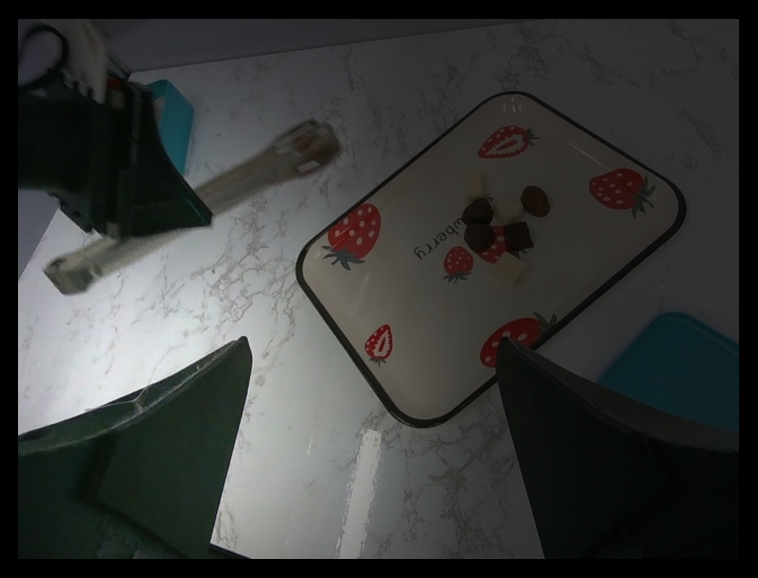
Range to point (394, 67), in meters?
Approx. 0.634 m.

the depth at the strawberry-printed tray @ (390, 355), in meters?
Approx. 0.457 m.

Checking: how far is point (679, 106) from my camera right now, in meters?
Approx. 0.472 m.

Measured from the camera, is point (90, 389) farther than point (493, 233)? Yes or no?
Yes.

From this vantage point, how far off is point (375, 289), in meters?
Approx. 0.494 m.

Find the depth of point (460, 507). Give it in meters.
Approx. 0.385 m.

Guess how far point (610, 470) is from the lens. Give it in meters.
Approx. 0.077 m.

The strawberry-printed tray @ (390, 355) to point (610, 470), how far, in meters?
Approx. 0.383 m.

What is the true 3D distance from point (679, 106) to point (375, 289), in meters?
Approx. 0.386 m.

